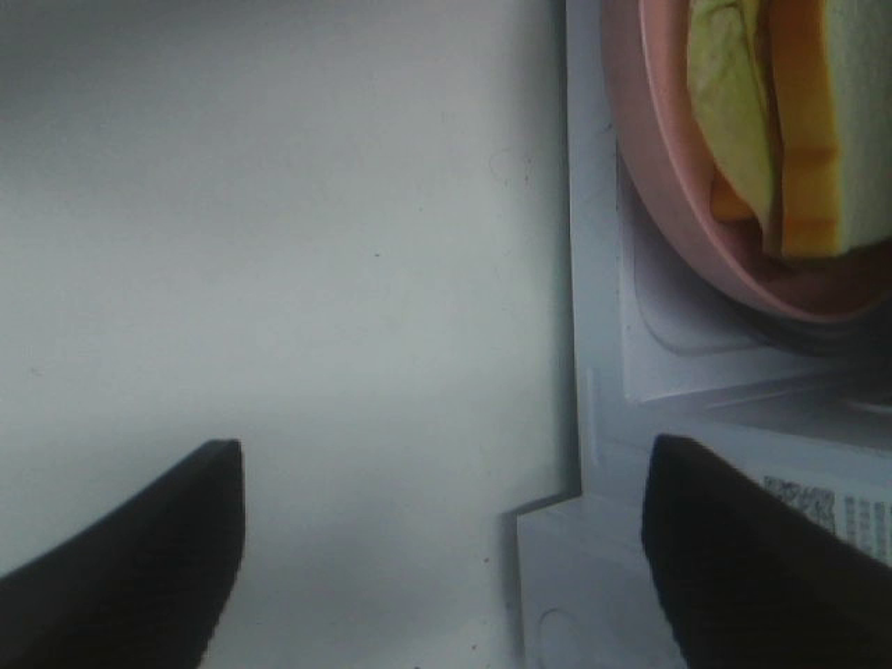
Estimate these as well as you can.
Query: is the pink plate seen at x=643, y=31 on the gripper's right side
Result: yes
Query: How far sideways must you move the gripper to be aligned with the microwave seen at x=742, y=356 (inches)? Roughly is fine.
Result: 5 in right
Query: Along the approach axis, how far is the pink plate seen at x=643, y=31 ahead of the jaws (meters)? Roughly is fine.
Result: 0.15 m
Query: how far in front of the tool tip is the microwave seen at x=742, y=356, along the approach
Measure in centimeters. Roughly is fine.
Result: 17 cm
